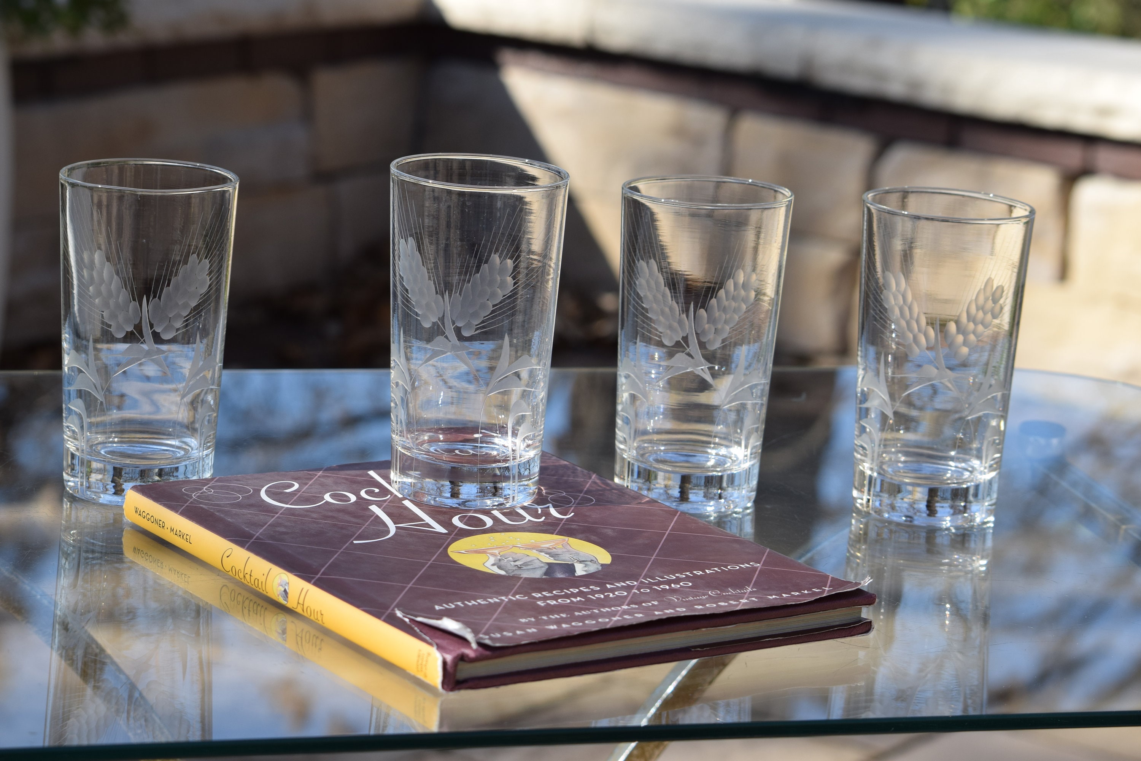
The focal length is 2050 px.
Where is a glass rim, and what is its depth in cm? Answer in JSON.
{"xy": [146, 161], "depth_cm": 80.6}
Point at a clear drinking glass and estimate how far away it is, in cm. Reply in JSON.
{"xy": [474, 325], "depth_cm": 75.2}
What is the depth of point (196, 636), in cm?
69.8
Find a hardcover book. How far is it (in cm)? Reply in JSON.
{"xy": [501, 574], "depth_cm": 71.5}
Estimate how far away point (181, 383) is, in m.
0.793
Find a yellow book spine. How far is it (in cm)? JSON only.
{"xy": [288, 590], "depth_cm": 70.6}
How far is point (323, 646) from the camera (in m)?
0.686
